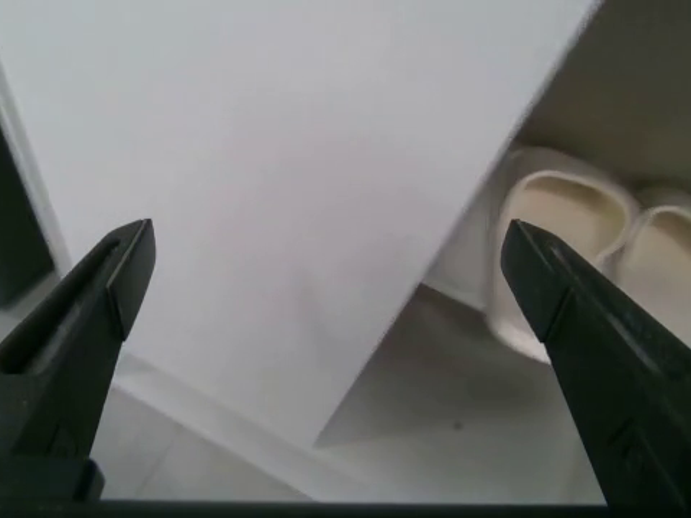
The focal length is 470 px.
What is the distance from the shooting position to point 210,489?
580mm

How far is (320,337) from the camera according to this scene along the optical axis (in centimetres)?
33.2

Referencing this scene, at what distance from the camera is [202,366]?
1.373ft

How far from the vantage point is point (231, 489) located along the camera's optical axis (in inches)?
23.19

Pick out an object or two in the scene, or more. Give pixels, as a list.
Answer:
- cream slippers [619,236]

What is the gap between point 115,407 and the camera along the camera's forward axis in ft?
2.00

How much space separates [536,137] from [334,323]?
0.985ft

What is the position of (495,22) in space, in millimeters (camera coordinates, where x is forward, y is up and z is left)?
(171, 84, -53)

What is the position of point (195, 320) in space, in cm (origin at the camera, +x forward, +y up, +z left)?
(36.7, -4.9, 12.1)

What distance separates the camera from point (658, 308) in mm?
399

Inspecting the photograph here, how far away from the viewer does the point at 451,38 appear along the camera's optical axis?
17.9cm

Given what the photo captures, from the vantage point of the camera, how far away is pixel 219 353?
39.0cm
